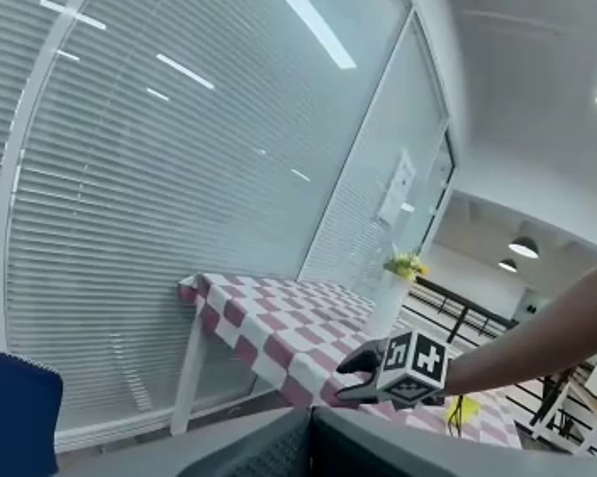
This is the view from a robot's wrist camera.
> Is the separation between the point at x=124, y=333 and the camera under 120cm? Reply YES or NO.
YES
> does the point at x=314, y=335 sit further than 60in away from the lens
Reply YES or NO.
NO
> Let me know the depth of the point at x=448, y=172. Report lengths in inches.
Approx. 106.8in
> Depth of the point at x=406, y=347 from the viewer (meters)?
Approx. 0.294m
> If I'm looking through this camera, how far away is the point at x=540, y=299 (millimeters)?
Approx. 3425mm
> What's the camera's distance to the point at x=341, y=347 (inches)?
Approx. 26.7in
